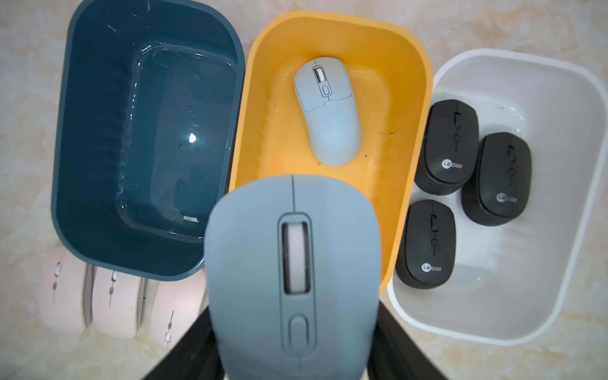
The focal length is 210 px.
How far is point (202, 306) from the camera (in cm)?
26.0
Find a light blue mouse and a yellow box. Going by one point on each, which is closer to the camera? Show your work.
Light blue mouse: at (294, 259), depth ≈ 6.4 cm
Yellow box: at (381, 53), depth ≈ 21.1 cm
Depths: 6.4 < 21.1
Answer: light blue mouse
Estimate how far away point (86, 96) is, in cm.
19.9
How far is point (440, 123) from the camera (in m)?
0.23
